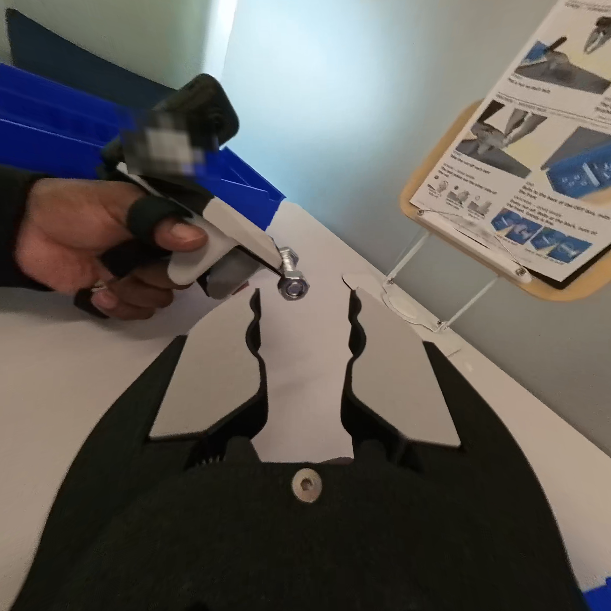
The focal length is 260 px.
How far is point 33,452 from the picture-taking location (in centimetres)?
13.5

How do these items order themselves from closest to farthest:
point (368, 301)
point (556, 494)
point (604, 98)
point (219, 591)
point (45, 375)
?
point (219, 591)
point (368, 301)
point (45, 375)
point (556, 494)
point (604, 98)

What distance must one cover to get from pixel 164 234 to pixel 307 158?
0.75 meters

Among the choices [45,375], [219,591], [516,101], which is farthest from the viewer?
[516,101]

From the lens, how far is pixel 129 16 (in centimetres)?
85.5

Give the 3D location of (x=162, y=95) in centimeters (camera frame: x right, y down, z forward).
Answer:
(-48.8, -71.4, 87.3)

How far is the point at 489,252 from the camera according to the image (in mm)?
401

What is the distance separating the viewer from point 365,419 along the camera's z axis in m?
0.07

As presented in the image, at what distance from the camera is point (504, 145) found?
16.19 inches

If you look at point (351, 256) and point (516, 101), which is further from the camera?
point (351, 256)

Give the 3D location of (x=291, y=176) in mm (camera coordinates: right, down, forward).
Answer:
(-45, -415, 825)

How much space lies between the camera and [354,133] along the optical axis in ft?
2.16

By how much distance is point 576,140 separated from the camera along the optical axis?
361mm

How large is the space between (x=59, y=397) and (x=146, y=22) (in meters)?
1.33

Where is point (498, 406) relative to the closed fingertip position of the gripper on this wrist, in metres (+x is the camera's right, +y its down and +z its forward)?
(0.279, 0.156, 0.228)

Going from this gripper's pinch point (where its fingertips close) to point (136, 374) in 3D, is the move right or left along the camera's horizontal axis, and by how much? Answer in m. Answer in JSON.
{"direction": "left", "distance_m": 0.123}

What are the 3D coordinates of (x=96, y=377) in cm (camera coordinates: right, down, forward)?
(-14.3, 4.9, 17.5)

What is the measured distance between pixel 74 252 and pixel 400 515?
224 millimetres

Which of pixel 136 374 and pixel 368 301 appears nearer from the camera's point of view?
pixel 368 301

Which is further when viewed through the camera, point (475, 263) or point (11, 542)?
point (475, 263)

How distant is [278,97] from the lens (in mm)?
827

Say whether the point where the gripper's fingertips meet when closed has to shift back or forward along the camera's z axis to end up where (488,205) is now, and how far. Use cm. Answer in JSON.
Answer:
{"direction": "forward", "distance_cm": 27.7}

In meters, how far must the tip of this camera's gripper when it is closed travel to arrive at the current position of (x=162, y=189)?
0.11

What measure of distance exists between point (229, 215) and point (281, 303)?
0.633ft

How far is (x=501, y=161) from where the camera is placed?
41.3 cm

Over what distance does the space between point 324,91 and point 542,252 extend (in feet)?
2.23

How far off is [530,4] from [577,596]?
2.368 feet
